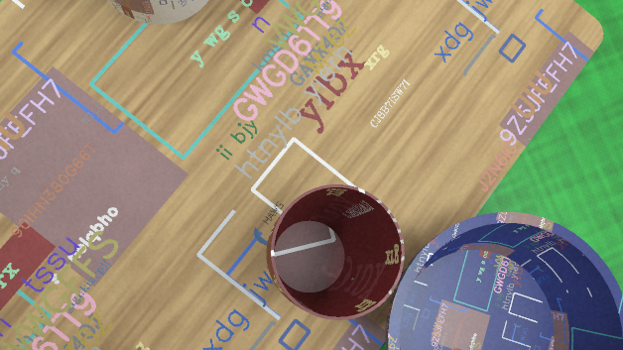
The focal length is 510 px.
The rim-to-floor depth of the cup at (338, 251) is 7 cm.
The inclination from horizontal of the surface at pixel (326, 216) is 80 deg.
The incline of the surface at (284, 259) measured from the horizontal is 0 deg.
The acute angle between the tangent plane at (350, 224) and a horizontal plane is 83 deg.
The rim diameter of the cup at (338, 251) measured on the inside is 5 cm.
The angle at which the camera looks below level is 76 deg.
